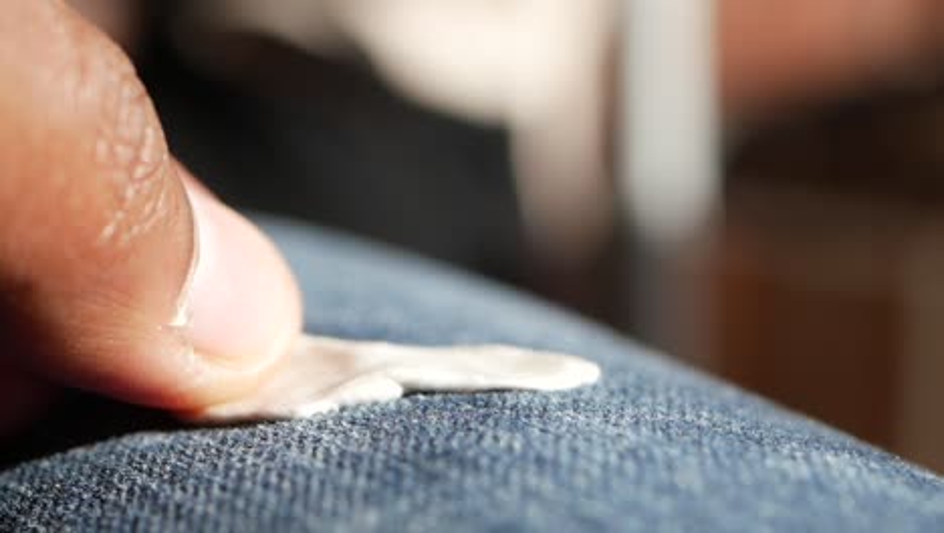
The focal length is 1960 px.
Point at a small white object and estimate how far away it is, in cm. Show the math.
Location: (394, 376)
Opposite edges: (188, 416), (592, 364)
Size in pixels = √((592 - 188)² + (416 - 364)²) = 407 px
Real size ≈ 2.9 cm
Depth = focal length × real size / size in pixels = 1960 × 2.9 / 407 = 14.0 cm
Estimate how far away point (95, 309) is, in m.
0.13
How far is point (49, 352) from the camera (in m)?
0.14
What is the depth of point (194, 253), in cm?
13.9
